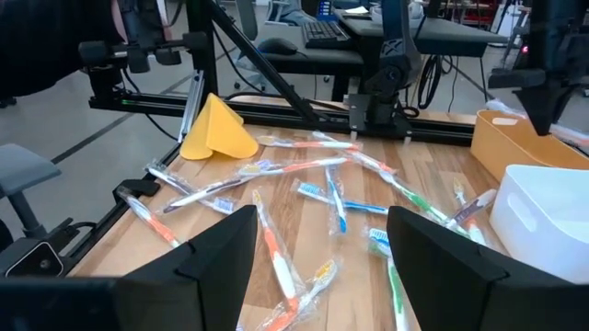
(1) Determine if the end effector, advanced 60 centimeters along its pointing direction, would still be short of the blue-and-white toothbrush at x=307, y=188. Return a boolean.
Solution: false
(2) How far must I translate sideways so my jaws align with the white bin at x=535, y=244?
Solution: 24.5 centimeters right
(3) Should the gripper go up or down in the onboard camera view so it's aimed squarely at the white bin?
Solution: down
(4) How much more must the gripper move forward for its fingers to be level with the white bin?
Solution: 17.1 centimeters
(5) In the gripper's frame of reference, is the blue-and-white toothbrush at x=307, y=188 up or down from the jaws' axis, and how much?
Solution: 12.9 centimeters down
